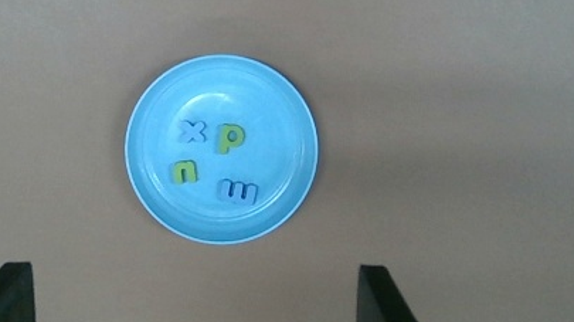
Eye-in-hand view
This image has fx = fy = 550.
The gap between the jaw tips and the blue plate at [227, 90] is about 43 centimeters.
